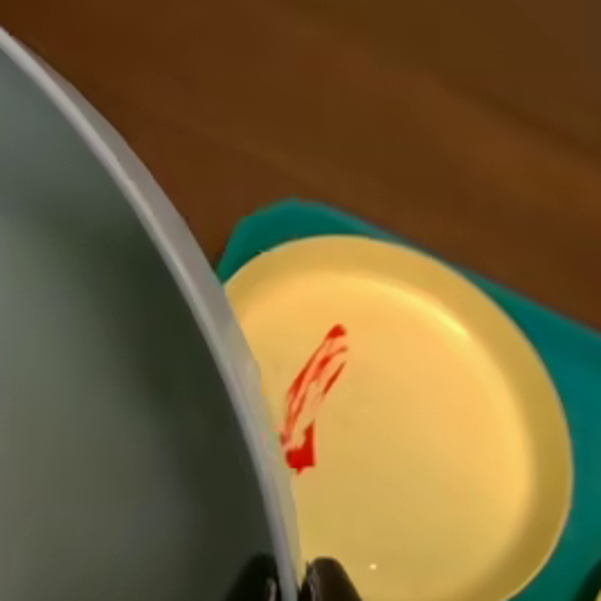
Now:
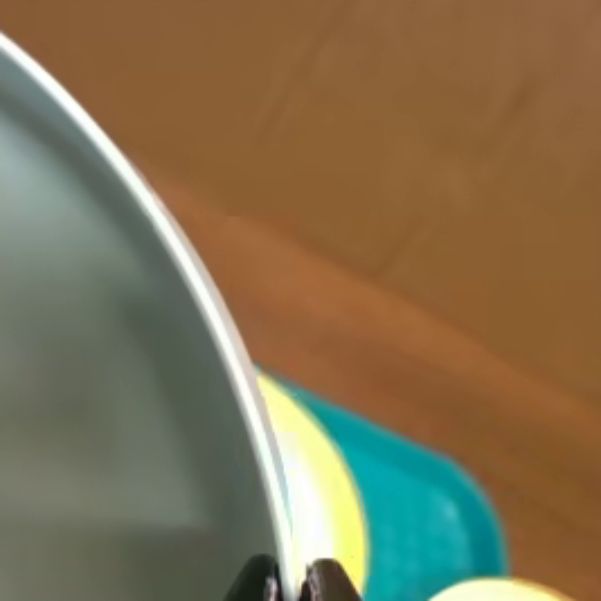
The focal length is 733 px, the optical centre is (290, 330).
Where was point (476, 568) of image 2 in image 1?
out of view
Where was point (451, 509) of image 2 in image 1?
out of view
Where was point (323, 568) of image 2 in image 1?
on the gripper
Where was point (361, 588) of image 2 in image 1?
[560, 519]
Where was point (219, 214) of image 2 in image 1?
[407, 80]
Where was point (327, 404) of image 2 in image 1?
[528, 302]
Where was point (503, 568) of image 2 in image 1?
out of view
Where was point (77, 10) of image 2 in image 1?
out of view
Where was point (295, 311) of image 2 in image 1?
[494, 193]
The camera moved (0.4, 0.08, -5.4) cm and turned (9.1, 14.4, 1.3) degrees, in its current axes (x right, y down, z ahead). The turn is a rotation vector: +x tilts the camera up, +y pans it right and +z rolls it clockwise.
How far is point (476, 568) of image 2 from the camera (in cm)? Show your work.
Same point in image 1: out of view, so can't triangulate
Depth by eye ~ 47.2 cm
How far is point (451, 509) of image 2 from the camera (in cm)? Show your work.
Same point in image 1: out of view, so can't triangulate
Depth by eye ~ 49.8 cm
